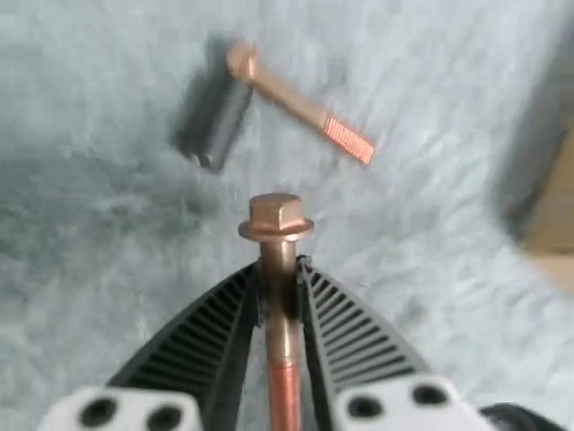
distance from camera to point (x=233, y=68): 16 cm
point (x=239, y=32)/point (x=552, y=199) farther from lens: point (x=552, y=199)
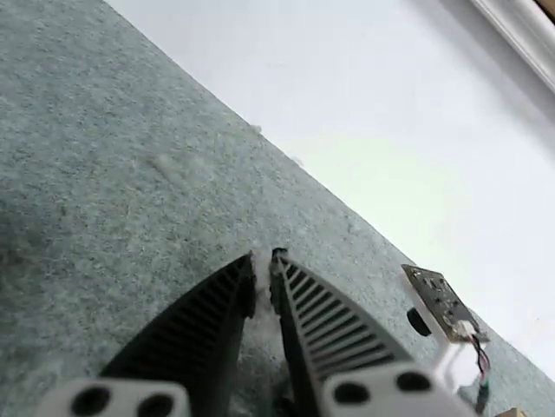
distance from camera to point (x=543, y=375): 59 cm
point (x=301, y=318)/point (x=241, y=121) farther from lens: point (x=241, y=121)
